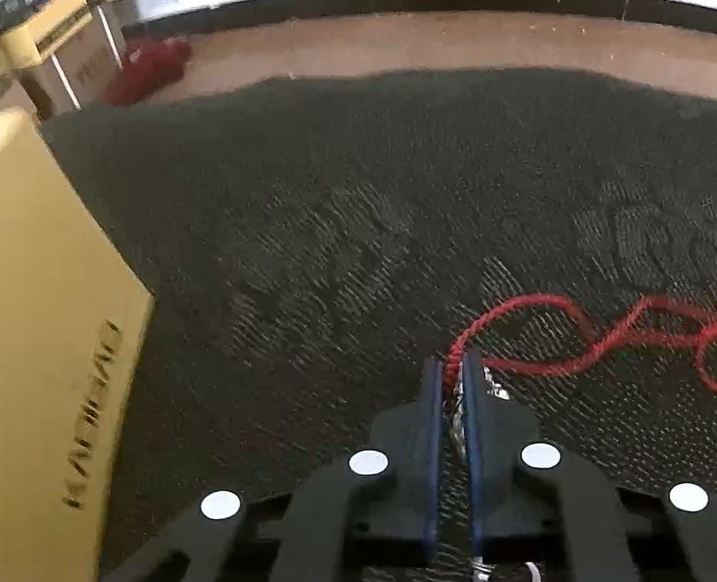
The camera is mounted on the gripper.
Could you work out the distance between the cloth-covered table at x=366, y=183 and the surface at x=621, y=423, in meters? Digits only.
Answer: 0.148
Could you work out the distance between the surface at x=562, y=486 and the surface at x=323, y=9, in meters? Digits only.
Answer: 1.484
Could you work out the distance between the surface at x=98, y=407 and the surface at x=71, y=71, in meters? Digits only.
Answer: 1.249
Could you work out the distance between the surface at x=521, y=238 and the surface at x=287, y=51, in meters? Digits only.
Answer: 1.234
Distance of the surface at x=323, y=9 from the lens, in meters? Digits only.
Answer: 1.252
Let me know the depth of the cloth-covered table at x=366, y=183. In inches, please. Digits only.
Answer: 8.4
